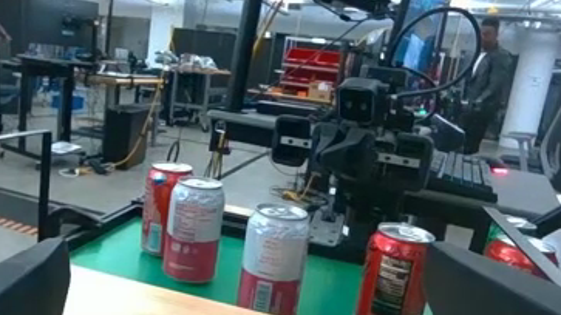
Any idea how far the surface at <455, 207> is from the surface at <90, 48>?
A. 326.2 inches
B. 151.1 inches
B

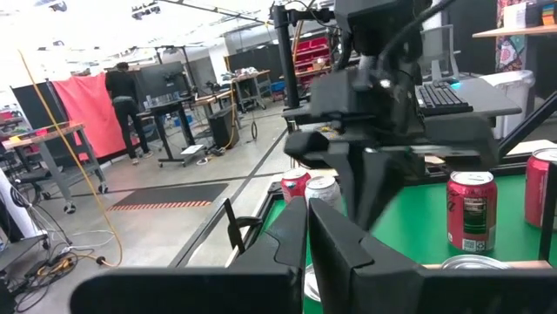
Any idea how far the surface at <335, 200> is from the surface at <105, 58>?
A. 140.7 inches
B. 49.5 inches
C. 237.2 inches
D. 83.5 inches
C

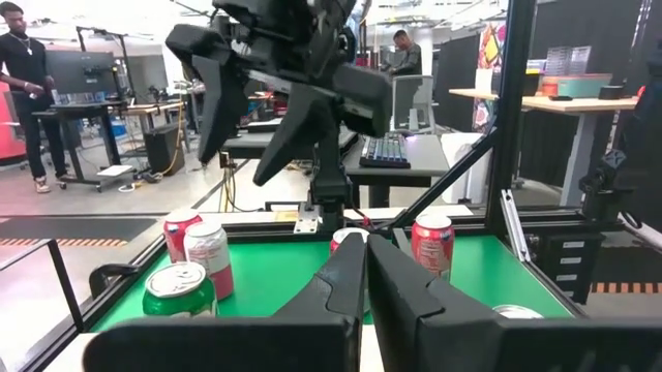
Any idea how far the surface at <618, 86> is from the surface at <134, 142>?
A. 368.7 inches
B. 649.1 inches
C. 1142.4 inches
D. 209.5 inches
D

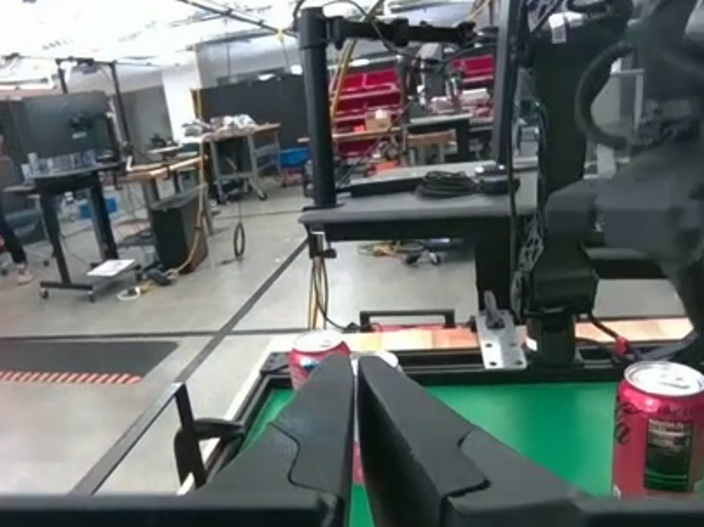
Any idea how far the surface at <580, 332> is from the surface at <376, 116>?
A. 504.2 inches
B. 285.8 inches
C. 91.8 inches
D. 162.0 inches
D

